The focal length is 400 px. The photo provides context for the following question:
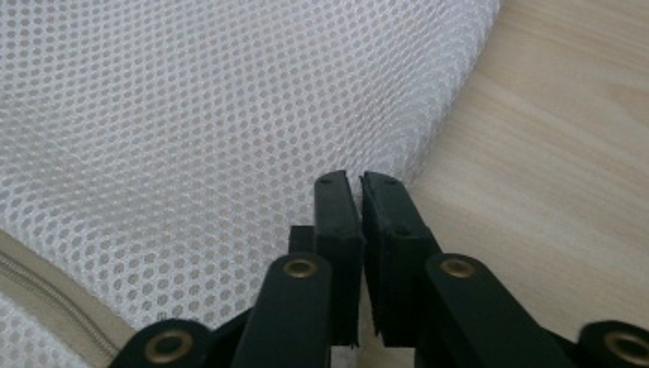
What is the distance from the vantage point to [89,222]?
0.118 meters

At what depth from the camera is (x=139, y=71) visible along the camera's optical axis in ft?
0.498

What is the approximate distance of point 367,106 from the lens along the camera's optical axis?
0.141 metres

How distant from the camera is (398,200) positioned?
0.296 ft

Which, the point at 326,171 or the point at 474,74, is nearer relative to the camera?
the point at 326,171

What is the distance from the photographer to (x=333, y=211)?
0.287ft

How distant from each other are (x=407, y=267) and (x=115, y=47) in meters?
0.146

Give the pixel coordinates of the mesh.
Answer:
(158, 97)

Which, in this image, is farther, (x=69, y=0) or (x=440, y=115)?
(x=69, y=0)

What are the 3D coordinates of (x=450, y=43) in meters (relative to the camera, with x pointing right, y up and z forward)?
(0.044, 0.050, 0.142)

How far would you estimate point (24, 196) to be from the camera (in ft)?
0.397

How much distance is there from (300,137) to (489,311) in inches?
3.54

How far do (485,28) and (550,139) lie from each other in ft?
0.151

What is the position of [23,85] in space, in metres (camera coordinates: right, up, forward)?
(-0.113, 0.037, 0.147)

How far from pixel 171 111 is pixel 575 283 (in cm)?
14.8

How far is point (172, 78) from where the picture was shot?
15.0 centimetres

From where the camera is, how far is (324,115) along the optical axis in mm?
142
